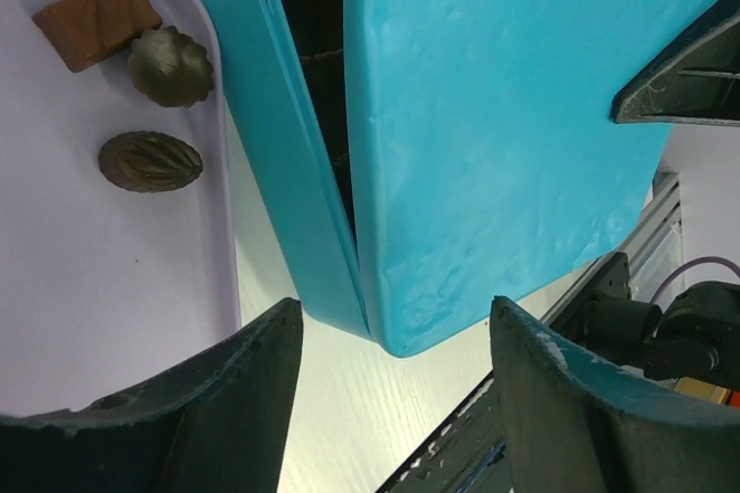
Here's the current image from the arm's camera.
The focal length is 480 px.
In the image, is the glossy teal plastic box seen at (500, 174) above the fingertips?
yes
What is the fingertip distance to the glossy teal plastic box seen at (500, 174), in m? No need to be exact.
0.09
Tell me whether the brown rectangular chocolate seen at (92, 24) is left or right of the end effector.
left
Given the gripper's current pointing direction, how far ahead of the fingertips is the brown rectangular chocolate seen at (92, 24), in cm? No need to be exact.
8
